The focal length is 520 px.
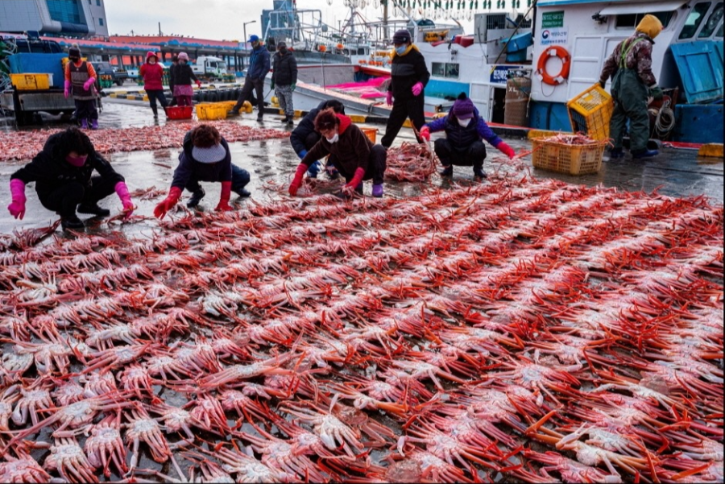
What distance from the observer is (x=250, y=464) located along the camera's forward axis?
173 centimetres

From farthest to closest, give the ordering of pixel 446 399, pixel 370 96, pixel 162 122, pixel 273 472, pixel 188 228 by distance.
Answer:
pixel 370 96, pixel 162 122, pixel 188 228, pixel 446 399, pixel 273 472

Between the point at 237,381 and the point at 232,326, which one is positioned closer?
the point at 237,381

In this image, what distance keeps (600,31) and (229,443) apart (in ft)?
33.3

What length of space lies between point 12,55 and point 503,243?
576 inches

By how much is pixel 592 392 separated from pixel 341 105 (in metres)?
4.50

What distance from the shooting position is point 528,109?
11070 millimetres

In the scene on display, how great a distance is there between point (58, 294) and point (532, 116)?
33.2ft

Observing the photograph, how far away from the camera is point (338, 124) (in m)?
5.23

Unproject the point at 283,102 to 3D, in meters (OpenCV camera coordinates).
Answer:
(-1.87, -3.28, 12.17)

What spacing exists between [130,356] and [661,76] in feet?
32.0

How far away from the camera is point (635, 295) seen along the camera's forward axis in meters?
2.94

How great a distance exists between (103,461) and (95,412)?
0.33m

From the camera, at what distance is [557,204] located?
5.09 meters

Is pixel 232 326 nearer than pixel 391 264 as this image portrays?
Yes

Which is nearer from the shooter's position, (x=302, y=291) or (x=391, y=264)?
(x=302, y=291)

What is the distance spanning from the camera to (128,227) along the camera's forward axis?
460 cm

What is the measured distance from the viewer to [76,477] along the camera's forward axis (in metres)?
1.73

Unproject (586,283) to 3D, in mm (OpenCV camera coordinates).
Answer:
(1416, 265, 3273)

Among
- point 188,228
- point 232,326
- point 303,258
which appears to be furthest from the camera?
point 188,228

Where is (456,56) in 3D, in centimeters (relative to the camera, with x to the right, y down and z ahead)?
(246, -485, 1352)

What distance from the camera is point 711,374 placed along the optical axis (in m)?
2.20

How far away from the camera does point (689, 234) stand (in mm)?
4066
